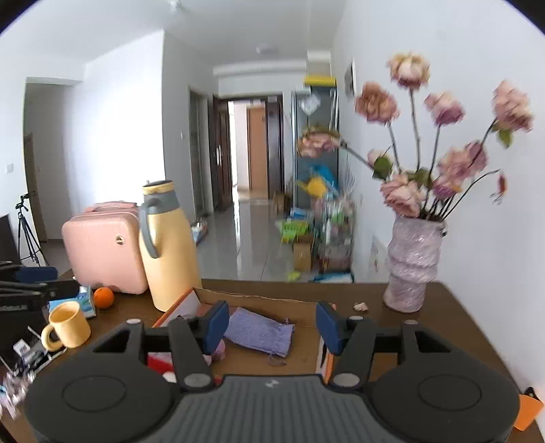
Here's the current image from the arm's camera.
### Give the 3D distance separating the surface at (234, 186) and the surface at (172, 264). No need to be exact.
Looks like 4.8 metres.

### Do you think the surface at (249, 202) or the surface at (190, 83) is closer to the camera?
The surface at (190, 83) sits closer.

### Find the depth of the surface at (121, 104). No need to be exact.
It's roughly 2.3 metres from the lens.

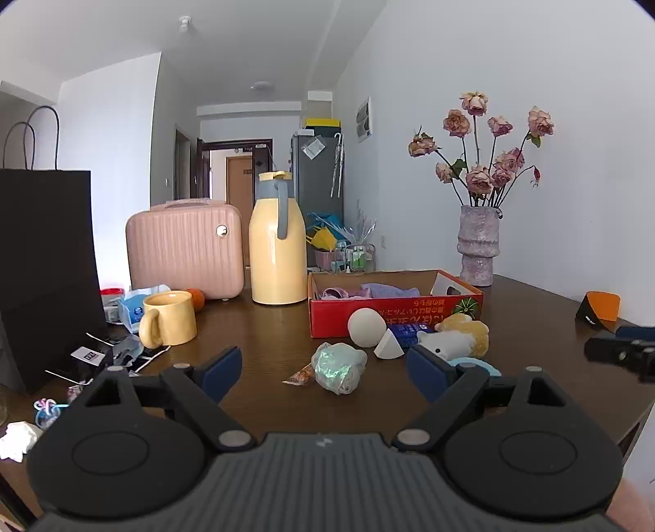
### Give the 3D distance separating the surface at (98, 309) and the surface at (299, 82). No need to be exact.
Looks like 4.0 metres.

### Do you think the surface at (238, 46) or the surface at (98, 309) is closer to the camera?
The surface at (98, 309) sits closer.

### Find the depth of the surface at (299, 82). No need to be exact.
It's roughly 3.5 metres from the lens.

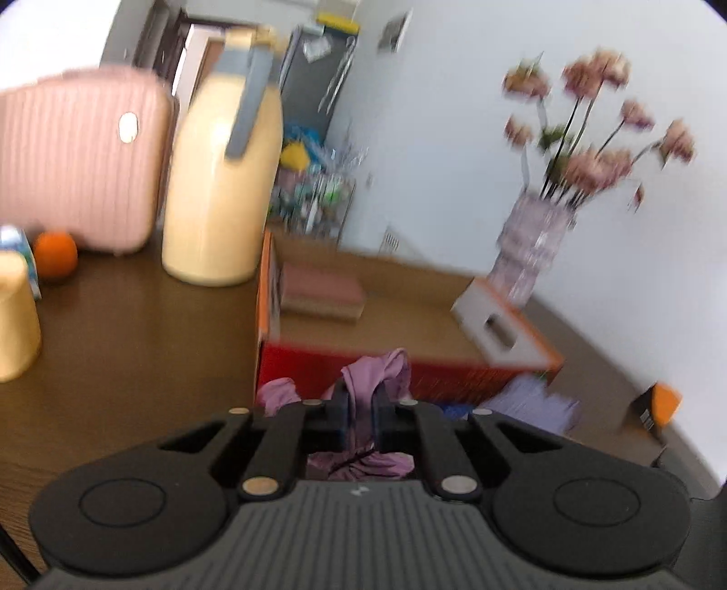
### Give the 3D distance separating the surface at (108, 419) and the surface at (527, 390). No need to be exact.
Looks like 0.3 metres.

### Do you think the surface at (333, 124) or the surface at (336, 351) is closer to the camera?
The surface at (336, 351) sits closer.

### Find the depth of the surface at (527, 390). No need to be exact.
It's roughly 0.3 metres from the lens.

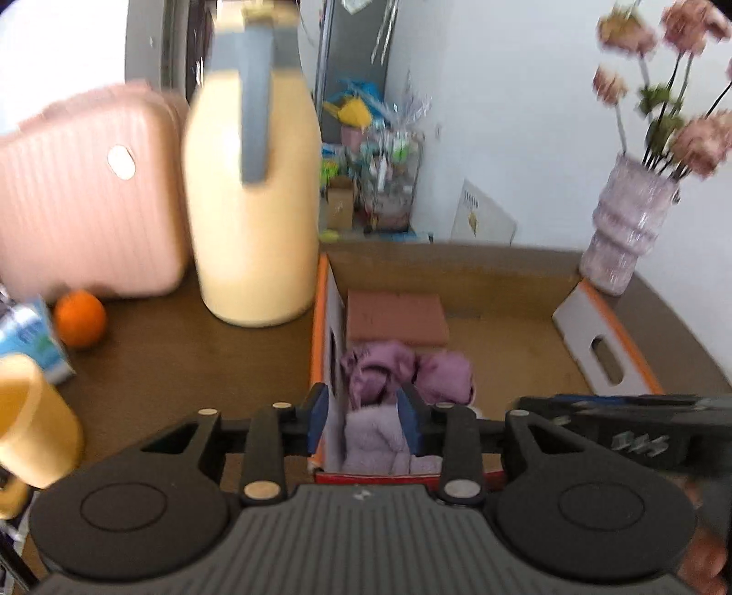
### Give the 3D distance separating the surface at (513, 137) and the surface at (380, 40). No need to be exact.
Looks like 1.9 metres.

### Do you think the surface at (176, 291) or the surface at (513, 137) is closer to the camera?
The surface at (176, 291) sits closer.

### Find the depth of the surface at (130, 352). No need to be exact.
It's roughly 0.3 metres from the lens.

